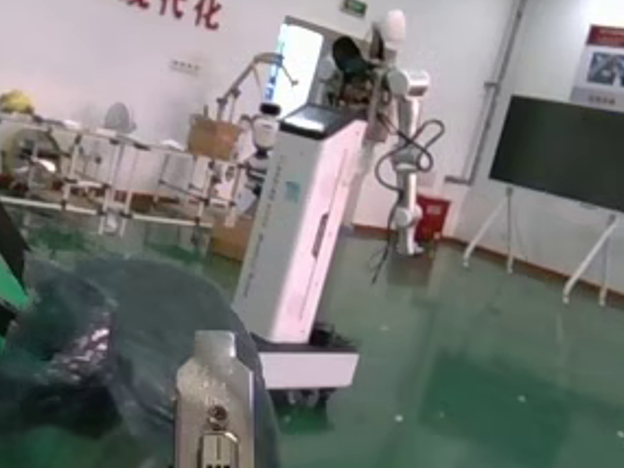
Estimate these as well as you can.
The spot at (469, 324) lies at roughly 18 feet from the camera.
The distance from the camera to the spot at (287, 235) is 11 feet.
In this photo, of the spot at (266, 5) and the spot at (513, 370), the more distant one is the spot at (266, 5).
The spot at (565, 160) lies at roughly 23 feet from the camera.
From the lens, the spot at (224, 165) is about 19 feet away.
